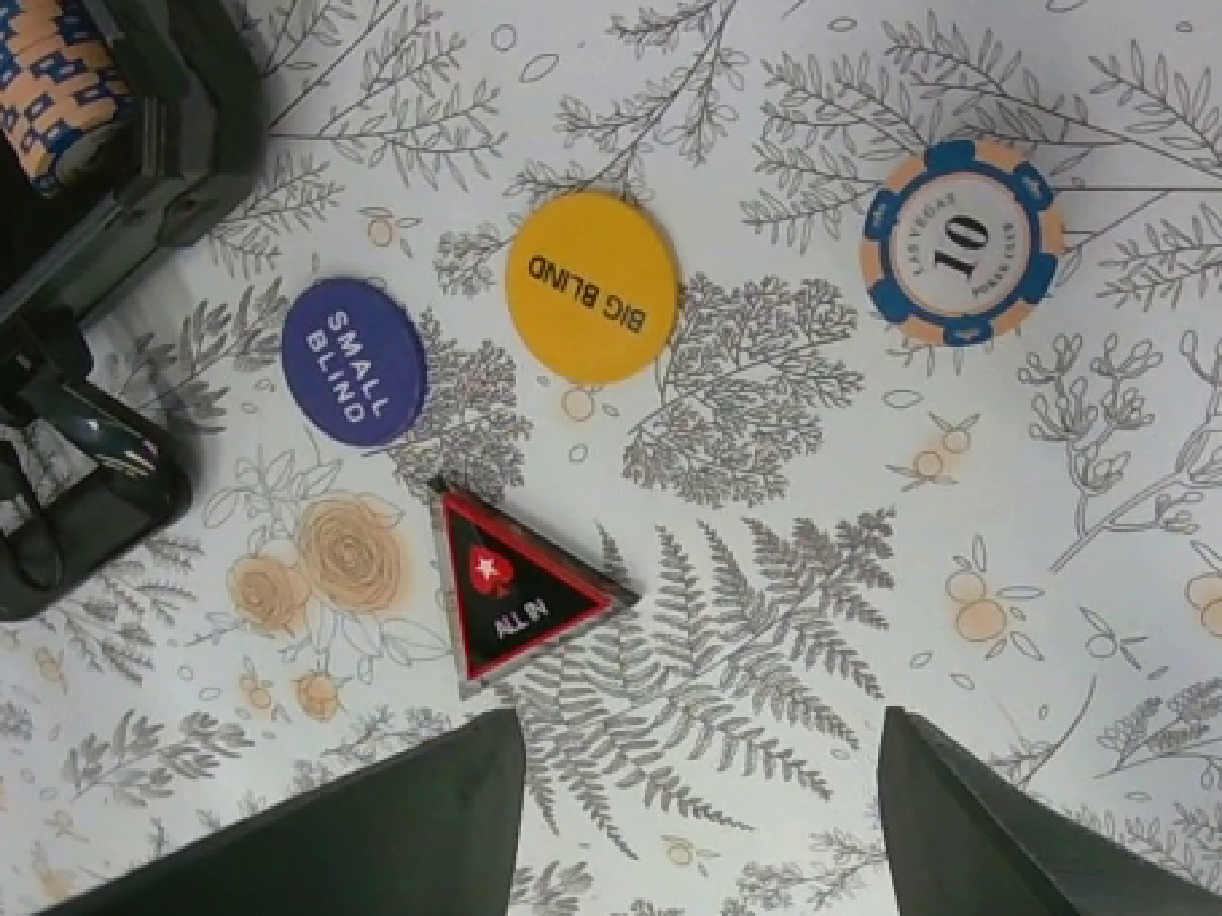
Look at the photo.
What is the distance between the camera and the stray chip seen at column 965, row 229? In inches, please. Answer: around 8.4 inches
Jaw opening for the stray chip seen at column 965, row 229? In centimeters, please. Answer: around 4.0 centimeters
